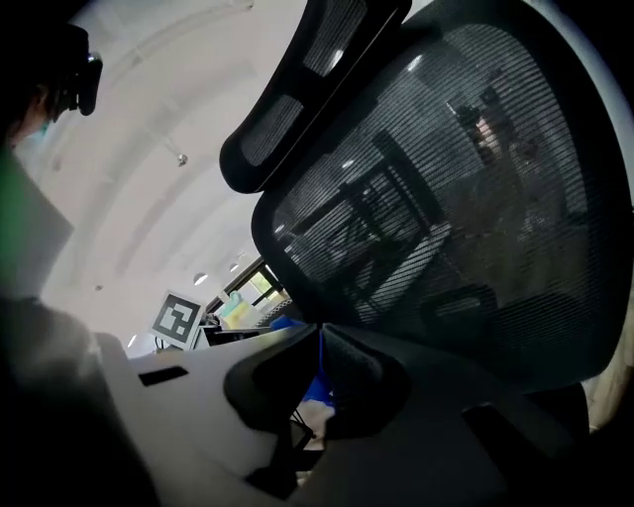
How far does the camera sit from the spot at <379, 149>?
Estimated at 5.2 inches.
How far apart are the spot at <278, 259> and the spot at <295, 119> in real space, point to point?
Approximately 9.0 inches.
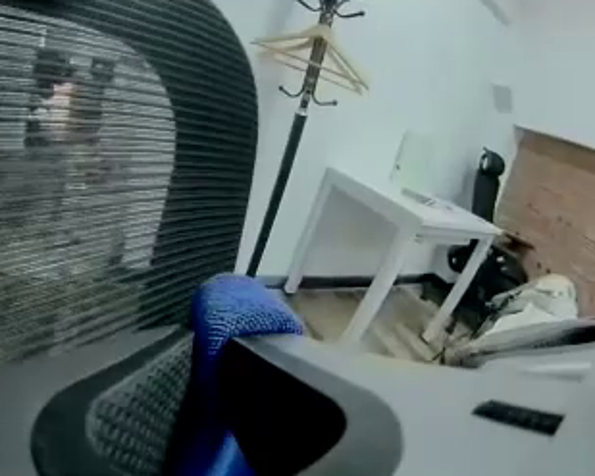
How far does the camera sit from the spot at <407, 45>?
Estimated at 54.8 inches.
How far apart are the spot at <264, 78> and the spot at <299, 62> in real space, point to point?
Approximately 6.1 inches.
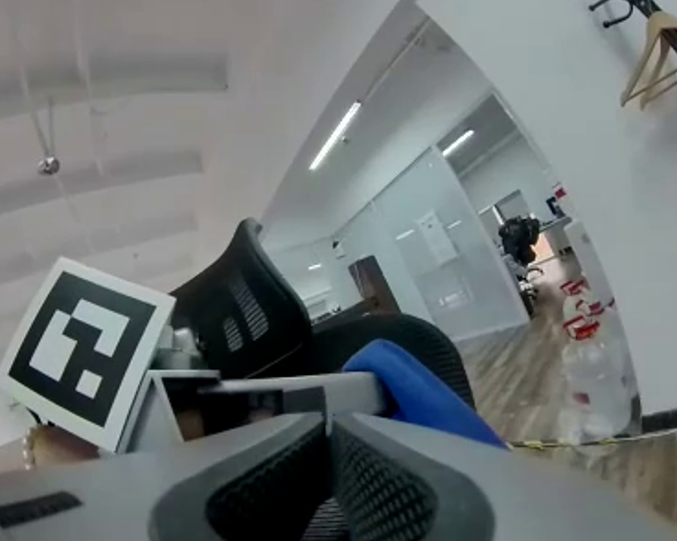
How far does the camera sit from the spot at <278, 109>?
Estimated at 76.6 inches.
How far apart are the spot at <424, 264> and the spot at <273, 192> in real space, point to point?
Approximately 91.1 inches.
